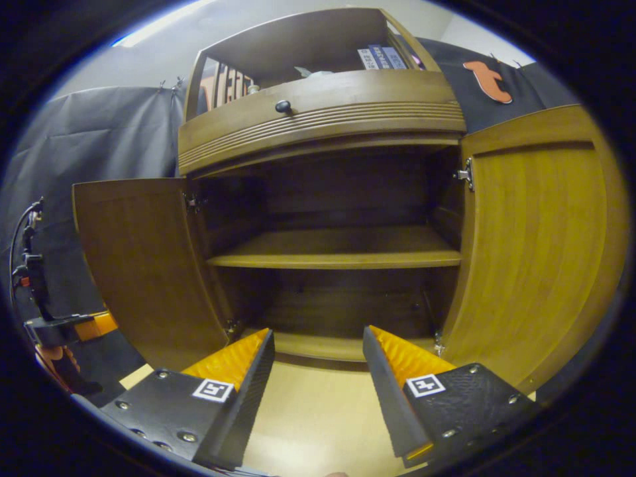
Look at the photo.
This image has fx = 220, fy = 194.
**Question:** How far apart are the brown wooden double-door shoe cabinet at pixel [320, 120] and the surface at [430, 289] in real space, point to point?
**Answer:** 58.2 cm

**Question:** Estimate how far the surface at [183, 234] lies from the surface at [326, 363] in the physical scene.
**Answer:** 54.5 cm

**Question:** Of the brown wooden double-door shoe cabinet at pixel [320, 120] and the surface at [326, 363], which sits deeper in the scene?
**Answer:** the surface at [326, 363]

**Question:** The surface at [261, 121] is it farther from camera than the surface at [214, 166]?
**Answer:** no

